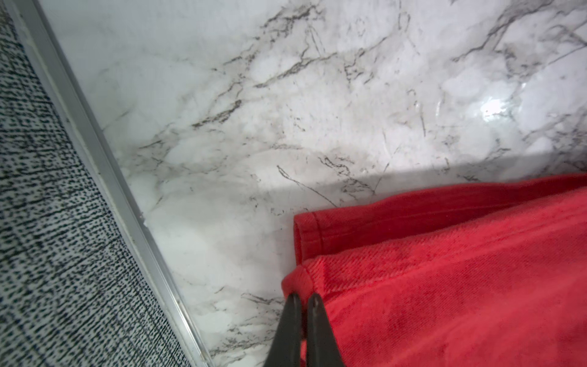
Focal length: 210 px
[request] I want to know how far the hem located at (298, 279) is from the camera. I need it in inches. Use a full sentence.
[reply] The distance from the camera to the hem located at (298, 279) is 3.6 inches.
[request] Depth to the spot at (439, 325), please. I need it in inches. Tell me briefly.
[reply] The spot at (439, 325) is at a depth of 5.5 inches.
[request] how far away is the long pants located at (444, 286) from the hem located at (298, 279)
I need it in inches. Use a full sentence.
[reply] The 3D distance between the hem located at (298, 279) and the long pants located at (444, 286) comes to 4.2 inches.
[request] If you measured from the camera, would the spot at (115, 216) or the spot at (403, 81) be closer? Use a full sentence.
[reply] In this photo, of the spot at (115, 216) and the spot at (403, 81), the one closer to the camera is the spot at (403, 81).
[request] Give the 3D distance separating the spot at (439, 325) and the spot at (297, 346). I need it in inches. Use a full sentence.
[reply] The actual distance between the spot at (439, 325) and the spot at (297, 346) is close to 5.1 inches.
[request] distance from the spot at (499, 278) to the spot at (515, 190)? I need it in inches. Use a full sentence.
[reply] Measured in 3D, the distance from the spot at (499, 278) to the spot at (515, 190) is 2.2 inches.
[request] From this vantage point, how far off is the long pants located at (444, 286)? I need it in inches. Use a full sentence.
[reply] The camera is separated from the long pants located at (444, 286) by 5.3 inches.
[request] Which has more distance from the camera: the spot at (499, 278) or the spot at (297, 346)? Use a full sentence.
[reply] Of the spot at (297, 346) and the spot at (499, 278), the one sitting further away is the spot at (499, 278).
